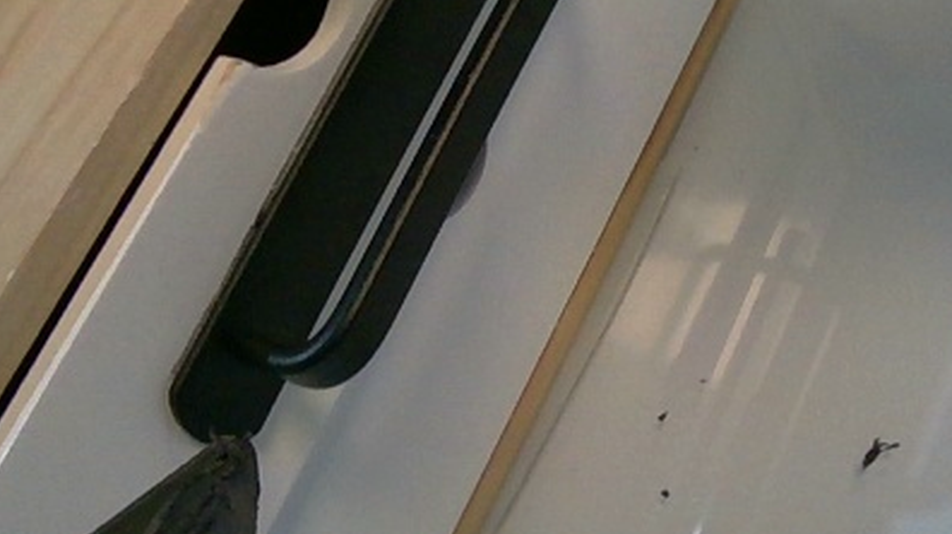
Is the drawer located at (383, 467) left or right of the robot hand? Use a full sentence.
To line up with the drawer located at (383, 467), the gripper must shift left.
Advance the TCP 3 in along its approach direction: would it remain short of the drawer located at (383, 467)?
Yes
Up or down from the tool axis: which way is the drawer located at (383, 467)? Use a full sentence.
In gripper coordinates, the vertical direction toward the drawer located at (383, 467) is down.
